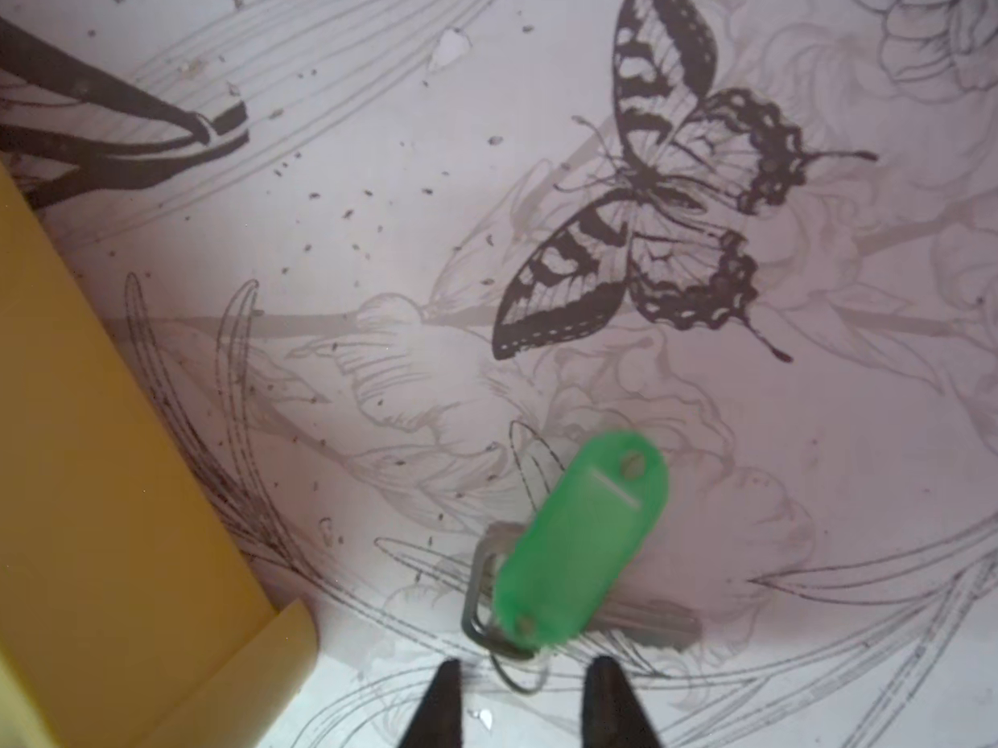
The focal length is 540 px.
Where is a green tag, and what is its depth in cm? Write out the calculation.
Pixel: (586, 534)
Opposite edges: (512, 641), (648, 441)
Size in the image = √((648 - 512)² + (641 - 441)²) = 242 px
Physical size ≈ 5.0 cm
Depth = focal length × physical size / size in the image = 540 × 5.0 / 242 = 11.2 cm
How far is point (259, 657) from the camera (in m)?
0.111
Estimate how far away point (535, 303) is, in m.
0.125
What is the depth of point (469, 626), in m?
0.127
